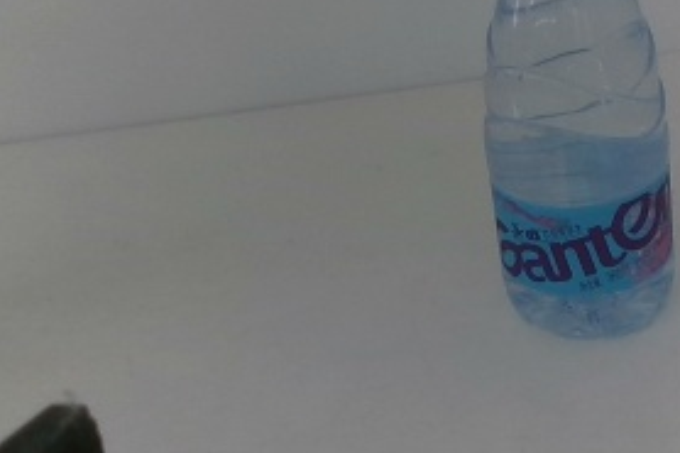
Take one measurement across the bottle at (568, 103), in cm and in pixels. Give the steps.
Actual span ≈ 6.0 cm
Edges: (488, 108), (664, 99)
Span in pixels = √((664 − 488)² + (108 − 99)²) = 176 px
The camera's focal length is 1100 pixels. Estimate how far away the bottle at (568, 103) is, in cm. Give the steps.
Depth = focal length × actual span ÷ span in pixels = 1100 × 6.0 ÷ 176 = 37.5 cm
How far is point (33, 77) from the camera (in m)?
0.645
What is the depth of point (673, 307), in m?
0.423
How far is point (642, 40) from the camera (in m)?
0.375
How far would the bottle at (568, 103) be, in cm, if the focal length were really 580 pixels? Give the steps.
Depth = focal length × actual span ÷ span in pixels = 580 × 6.0 ÷ 176 = 19.8 cm
